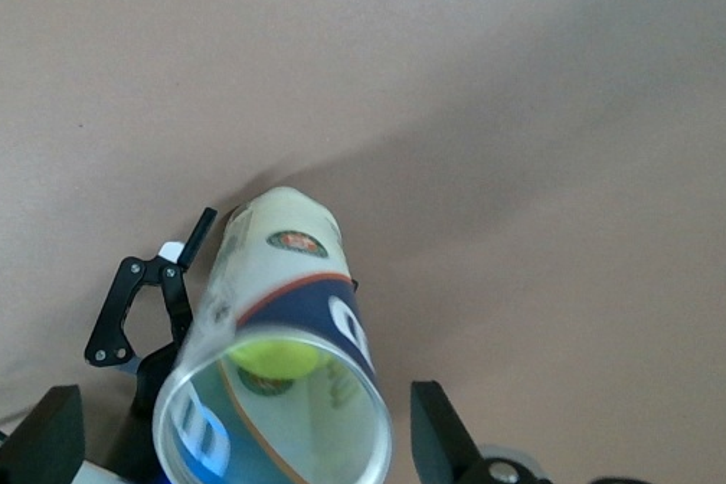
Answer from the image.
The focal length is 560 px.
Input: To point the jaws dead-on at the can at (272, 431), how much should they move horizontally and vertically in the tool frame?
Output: right: 0.7 cm and down: 4.2 cm
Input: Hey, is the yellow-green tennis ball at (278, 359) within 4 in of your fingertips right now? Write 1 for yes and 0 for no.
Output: 1
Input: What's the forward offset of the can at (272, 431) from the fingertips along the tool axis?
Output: 5.2 cm
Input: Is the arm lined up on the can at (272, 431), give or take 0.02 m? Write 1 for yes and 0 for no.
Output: 0
